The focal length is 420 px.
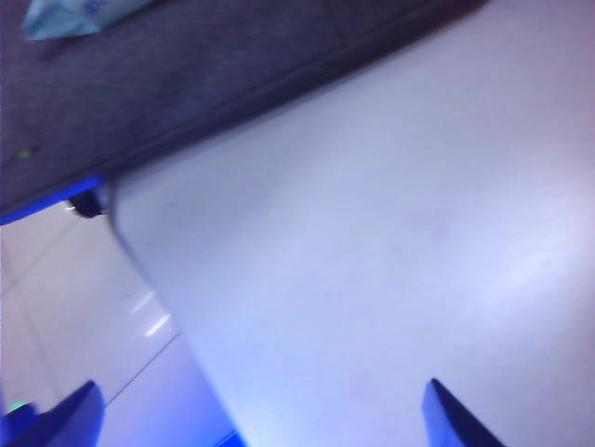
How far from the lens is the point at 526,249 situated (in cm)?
20.3

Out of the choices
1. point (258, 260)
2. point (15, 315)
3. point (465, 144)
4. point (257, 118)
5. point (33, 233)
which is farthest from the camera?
point (33, 233)

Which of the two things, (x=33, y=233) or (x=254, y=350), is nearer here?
(x=254, y=350)

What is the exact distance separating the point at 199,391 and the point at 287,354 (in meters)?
0.90

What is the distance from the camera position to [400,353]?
0.21m

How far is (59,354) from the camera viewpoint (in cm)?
122.8

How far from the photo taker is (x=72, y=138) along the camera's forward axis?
316 millimetres

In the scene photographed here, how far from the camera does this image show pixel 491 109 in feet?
0.77

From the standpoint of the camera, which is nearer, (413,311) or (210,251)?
(413,311)

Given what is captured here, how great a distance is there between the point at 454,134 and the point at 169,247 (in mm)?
192

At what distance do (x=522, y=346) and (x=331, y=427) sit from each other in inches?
3.80

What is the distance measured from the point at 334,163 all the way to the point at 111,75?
19.5 centimetres

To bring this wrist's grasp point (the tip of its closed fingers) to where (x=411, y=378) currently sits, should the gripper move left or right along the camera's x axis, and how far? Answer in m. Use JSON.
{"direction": "right", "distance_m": 0.060}

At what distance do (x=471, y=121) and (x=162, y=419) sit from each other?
1.06 meters

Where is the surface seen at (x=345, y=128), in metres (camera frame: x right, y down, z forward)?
(0.027, -0.059, 0.267)

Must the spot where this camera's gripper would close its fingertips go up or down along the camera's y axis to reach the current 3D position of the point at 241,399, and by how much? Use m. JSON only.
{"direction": "down", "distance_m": 0.058}

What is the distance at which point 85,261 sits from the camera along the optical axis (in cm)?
131.3

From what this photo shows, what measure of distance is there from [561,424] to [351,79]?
0.22 meters

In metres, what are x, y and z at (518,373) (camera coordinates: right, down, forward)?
(0.094, 0.066, 0.186)

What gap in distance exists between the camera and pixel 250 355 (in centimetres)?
23.5

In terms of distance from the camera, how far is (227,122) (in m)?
0.29

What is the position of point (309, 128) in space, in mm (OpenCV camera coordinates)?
(4, -62, 277)

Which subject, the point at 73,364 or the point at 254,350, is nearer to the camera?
the point at 254,350

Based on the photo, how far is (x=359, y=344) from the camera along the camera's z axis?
216mm

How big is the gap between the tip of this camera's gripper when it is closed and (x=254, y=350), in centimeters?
14.5

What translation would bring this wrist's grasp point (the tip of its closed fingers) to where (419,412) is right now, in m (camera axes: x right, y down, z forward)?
(0.062, 0.050, 0.099)

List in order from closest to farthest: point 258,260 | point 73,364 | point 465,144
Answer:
point 465,144, point 258,260, point 73,364
